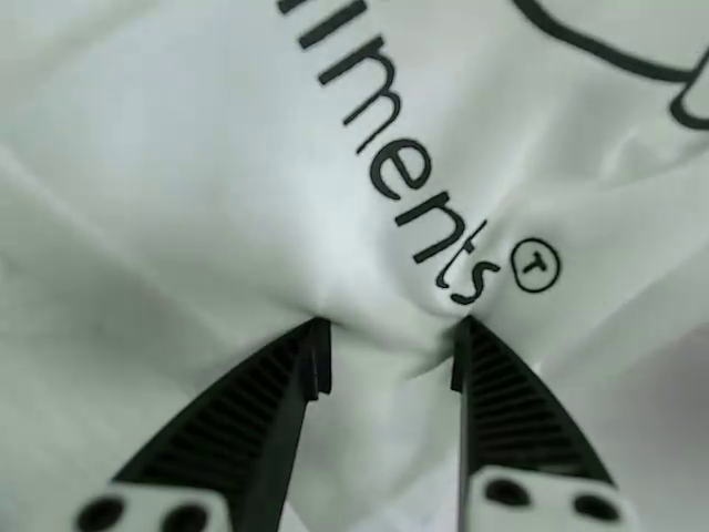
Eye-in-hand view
the surface at (102, 371) distance from lens (inches) ... 6.3
camera range to the surface at (540, 173) (inches) ... 5.5
the surface at (229, 151) depth from viewpoint (inches) ... 5.2
viewer distance to the surface at (499, 225) (inches) ... 5.6
lens-to-surface at (687, 351) distance (inches) ... 5.3
less depth (the surface at (111, 422) vs the surface at (310, 121)) ... surface at (310, 121)
